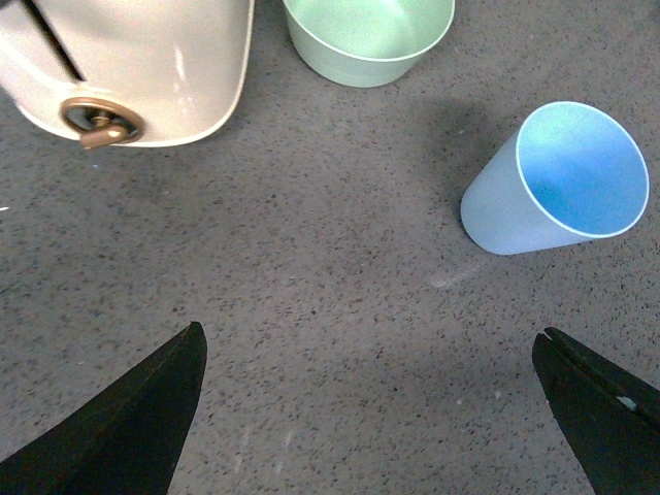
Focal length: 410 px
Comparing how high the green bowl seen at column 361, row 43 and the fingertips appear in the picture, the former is higher.
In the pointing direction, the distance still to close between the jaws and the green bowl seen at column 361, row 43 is 27.0 cm.
